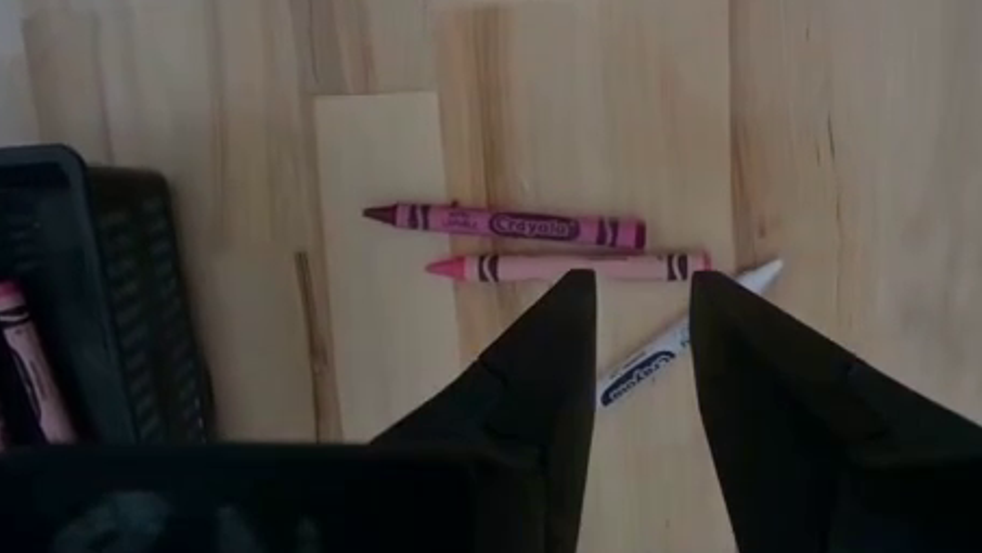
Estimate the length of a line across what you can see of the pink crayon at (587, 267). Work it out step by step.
Physical size: about 9.2 cm
Endpoints: (428, 267), (709, 267)
Size in pixels = 709 - 428 = 281 px
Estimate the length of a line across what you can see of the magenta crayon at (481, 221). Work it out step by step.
Physical size: about 9.1 cm
Endpoints: (365, 212), (643, 235)
Size in pixels = sqrt((643 - 365)^2 + (235 - 212)^2) = 279 px
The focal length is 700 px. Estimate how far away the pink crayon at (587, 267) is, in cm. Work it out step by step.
Distance = focal length * physical size / size in pixels = 700 * 9.2 / 281 = 22.9 cm
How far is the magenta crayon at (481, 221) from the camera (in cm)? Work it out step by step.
Distance = focal length * physical size / size in pixels = 700 * 9.1 / 279 = 22.8 cm
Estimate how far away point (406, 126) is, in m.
0.227
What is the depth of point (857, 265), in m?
0.226
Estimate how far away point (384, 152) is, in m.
0.229
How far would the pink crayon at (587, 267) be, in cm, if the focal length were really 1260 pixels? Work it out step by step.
Distance = focal length * physical size / size in pixels = 1260 * 9.2 / 281 = 41.3 cm
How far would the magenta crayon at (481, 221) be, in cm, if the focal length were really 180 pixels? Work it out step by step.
Distance = focal length * physical size / size in pixels = 180 * 9.1 / 279 = 5.9 cm
